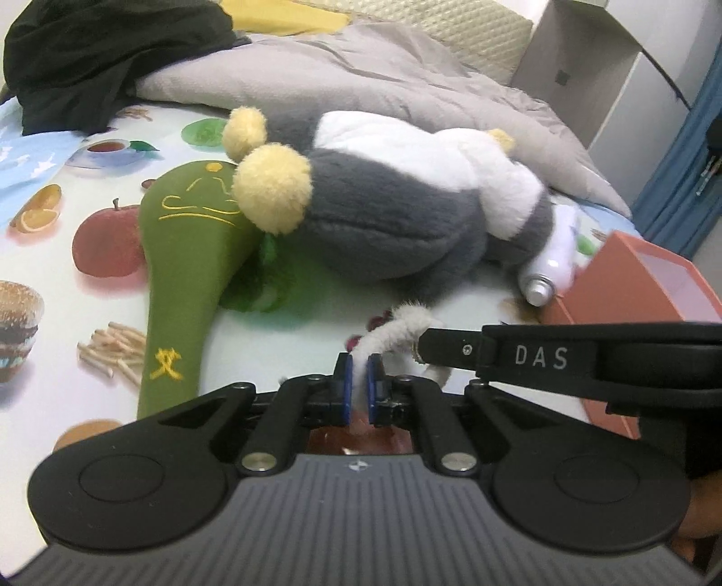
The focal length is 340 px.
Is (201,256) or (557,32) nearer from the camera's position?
(201,256)

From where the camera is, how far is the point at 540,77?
154.5cm

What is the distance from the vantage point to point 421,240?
0.658ft

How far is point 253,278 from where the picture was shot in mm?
233

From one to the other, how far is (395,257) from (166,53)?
1.611 feet

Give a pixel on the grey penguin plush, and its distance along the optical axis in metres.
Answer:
(406, 212), 0.189 metres

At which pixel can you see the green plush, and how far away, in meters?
(190,271), 0.174 meters

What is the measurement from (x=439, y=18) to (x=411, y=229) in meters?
1.761

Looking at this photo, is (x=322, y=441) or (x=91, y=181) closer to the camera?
(x=322, y=441)

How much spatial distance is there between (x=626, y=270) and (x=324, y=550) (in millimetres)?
285

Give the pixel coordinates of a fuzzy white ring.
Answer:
(406, 327)

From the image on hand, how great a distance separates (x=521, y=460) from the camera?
0.056 meters

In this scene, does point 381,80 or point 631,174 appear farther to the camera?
point 631,174

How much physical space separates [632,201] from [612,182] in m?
0.345

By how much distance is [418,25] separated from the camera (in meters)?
1.323

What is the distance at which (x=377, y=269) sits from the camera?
20.6 centimetres

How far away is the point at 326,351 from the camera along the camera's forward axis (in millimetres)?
211

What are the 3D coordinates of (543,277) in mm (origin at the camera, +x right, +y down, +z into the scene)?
(172, -5, 283)

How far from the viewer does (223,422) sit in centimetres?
7.3

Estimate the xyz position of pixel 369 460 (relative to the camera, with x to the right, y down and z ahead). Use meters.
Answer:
(0.002, 0.036, 0.061)
